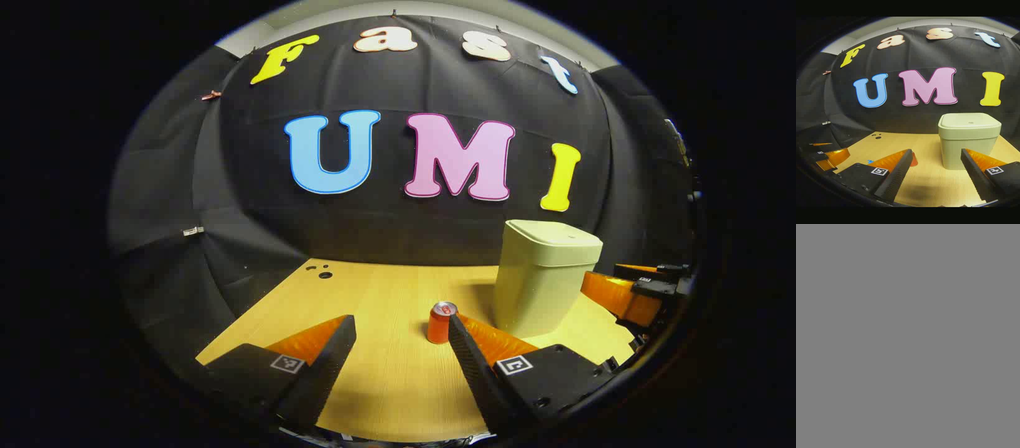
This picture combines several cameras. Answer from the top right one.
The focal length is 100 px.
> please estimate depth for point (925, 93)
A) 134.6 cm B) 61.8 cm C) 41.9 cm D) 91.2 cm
B
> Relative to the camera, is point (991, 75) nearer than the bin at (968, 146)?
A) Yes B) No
B
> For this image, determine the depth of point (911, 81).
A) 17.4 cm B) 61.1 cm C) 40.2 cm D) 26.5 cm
B
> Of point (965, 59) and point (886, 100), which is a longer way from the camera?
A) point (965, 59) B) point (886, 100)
B
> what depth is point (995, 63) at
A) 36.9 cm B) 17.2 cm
A
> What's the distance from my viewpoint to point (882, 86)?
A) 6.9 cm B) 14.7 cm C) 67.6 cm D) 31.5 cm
C
